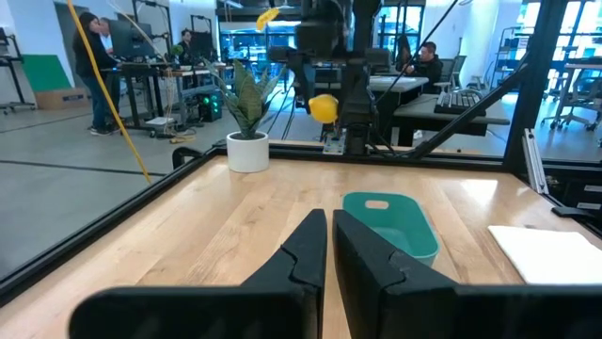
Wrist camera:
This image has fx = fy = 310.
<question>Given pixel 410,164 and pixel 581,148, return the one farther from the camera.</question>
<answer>pixel 581,148</answer>
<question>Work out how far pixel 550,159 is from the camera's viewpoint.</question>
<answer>72.3 centimeters</answer>
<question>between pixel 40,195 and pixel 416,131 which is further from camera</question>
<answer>pixel 40,195</answer>
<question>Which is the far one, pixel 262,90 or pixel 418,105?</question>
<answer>pixel 418,105</answer>
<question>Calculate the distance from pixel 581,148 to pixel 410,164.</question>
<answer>382.5 centimeters</answer>
